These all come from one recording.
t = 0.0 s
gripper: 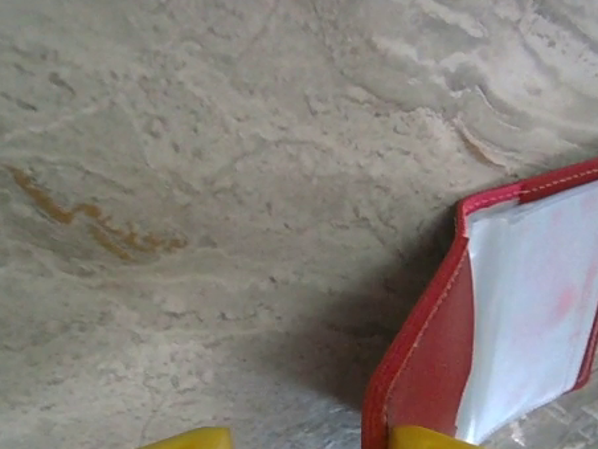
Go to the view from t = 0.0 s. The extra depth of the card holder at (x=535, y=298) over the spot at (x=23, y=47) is 95 mm.
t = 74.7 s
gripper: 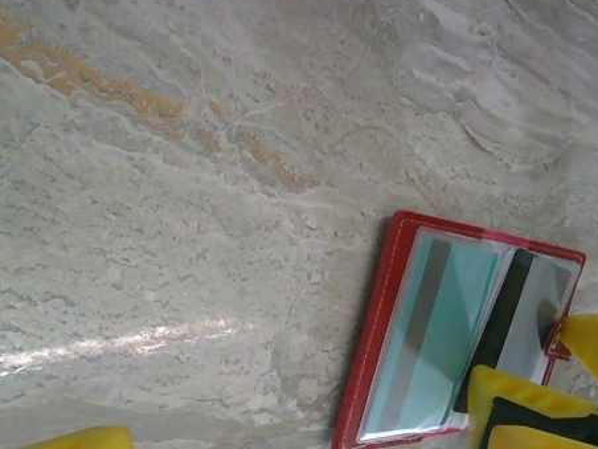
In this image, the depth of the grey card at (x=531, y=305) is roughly 258 mm.
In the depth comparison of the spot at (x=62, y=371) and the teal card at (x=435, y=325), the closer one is the spot at (x=62, y=371).
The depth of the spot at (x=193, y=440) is 177 mm.
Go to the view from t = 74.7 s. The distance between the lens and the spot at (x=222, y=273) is 171 mm.
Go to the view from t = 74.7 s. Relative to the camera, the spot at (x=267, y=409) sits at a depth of 192 mm.
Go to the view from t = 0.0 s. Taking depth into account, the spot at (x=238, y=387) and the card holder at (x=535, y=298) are 107 mm apart.
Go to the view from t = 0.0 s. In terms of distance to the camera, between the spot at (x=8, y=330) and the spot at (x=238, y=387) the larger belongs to the spot at (x=238, y=387).
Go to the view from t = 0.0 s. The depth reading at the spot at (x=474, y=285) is 151 mm.
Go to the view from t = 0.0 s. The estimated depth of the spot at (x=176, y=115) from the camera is 94 mm.
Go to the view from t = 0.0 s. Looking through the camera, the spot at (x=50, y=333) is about 95 mm away.
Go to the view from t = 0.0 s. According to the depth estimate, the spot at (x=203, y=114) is 96 mm from the camera.
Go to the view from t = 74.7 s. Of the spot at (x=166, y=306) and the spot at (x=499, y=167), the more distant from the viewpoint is the spot at (x=499, y=167).
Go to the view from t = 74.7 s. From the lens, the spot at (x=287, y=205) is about 179 mm away.
